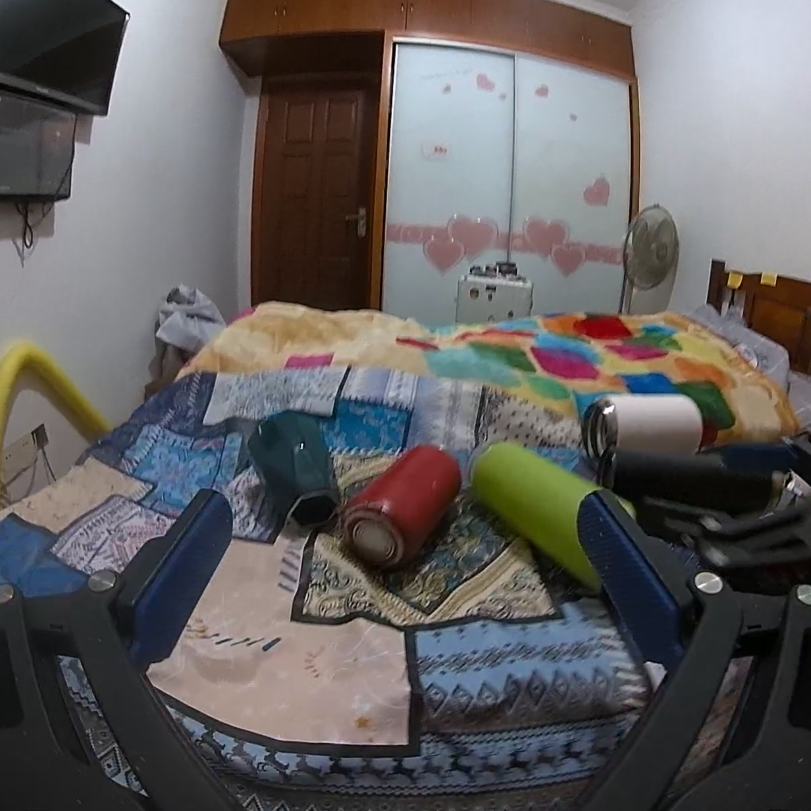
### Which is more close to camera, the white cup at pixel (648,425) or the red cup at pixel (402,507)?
the red cup

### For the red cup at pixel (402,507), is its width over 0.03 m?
yes

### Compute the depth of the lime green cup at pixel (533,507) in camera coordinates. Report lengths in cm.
about 28.9 cm

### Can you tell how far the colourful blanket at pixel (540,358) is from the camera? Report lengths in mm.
about 908 mm

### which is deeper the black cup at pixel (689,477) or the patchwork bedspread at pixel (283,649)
the black cup

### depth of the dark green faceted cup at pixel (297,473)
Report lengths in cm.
about 31.6 cm

